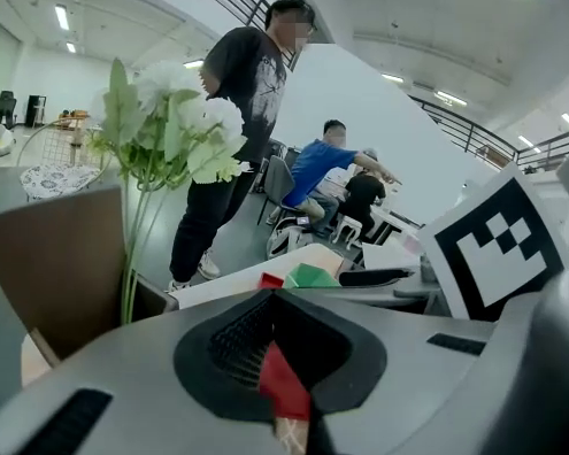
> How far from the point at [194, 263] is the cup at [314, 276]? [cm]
around 72 cm
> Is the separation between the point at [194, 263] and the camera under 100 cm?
yes
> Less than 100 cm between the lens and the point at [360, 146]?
no
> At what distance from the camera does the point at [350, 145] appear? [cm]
around 280 cm
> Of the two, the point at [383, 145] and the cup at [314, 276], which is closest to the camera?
the cup at [314, 276]
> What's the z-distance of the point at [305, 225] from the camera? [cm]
around 138 cm
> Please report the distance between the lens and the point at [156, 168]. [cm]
around 11 cm
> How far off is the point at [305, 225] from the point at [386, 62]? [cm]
around 610 cm
